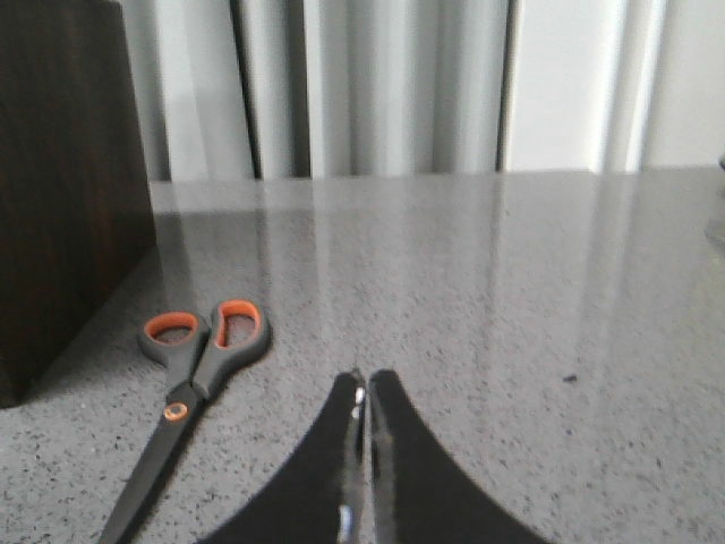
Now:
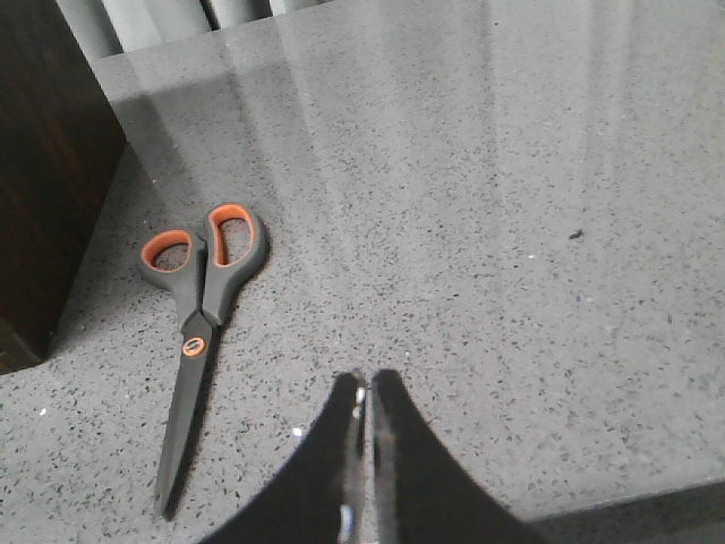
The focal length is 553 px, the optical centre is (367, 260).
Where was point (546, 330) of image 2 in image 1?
[535, 455]
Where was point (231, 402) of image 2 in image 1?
[200, 472]
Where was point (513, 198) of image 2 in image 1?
[511, 340]
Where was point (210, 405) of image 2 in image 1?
[177, 470]
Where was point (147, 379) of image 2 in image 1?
[118, 437]
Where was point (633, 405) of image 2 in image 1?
[620, 535]
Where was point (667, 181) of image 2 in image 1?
[658, 349]
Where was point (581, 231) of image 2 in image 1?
[575, 376]
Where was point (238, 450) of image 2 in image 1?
[197, 518]
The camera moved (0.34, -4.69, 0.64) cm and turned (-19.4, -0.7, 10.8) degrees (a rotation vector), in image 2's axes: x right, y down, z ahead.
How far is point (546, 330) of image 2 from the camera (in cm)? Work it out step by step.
Same point in image 1: (535, 455)
Lens distortion: small
Corrected for the turn = (535, 455) rotated by (19.4, 0.7, -10.8) degrees = (549, 228)
Disparity in y = 228 − 330 = -102 px
Pixels from centre = 228 − 260 = -32 px
Depth = (focal length × move down − pixels from centre × move ahead) ÷ disparity = (553 × (-4.69) − (-32) × 0.64) ÷ (-102) = (-2593.57 − (-20.48)) ÷ (-102) = -2573.09 ÷ (-102) = 25.2 cm
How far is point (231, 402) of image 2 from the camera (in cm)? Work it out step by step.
Same point in image 1: (200, 472)
Lens distortion: small
Corrected for the turn = (200, 472) rotated by (19.4, 0.7, -10.8) degrees = (242, 300)
Disparity in y = 300 − 402 = -102 px
Pixels from centre = 300 − 260 = 40 px
Depth = (focal length × move down − pixels from centre × move ahead) ÷ disparity = (553 × (-4.69) − 40 × 0.64) ÷ (-102) = (-2593.57 − 25.6) ÷ (-102) = -2619.17 ÷ (-102) = 25.7 cm
